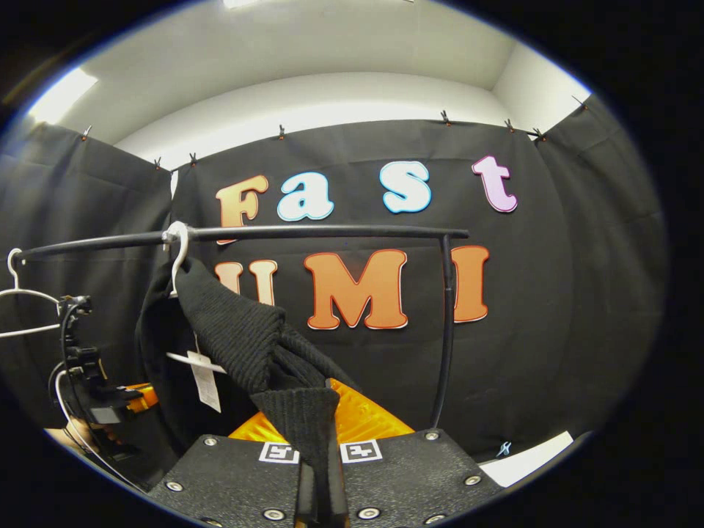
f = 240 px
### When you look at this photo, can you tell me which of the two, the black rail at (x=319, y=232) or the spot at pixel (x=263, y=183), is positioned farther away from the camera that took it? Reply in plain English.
Given the black rail at (x=319, y=232) and the spot at pixel (x=263, y=183), the farther one from the lens is the spot at pixel (x=263, y=183).

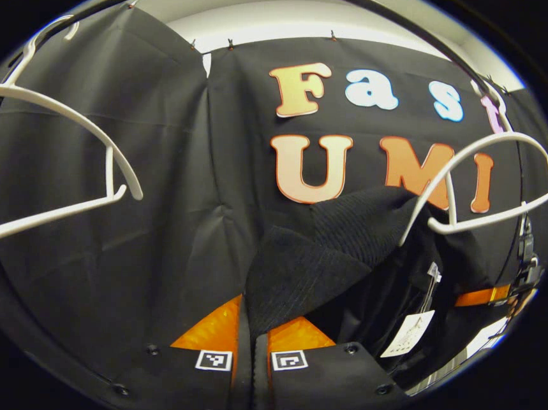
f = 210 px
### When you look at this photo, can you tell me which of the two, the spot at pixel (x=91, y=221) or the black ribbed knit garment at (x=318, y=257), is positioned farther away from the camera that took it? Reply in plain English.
Given the spot at pixel (x=91, y=221) and the black ribbed knit garment at (x=318, y=257), the farther one from the lens is the spot at pixel (x=91, y=221).

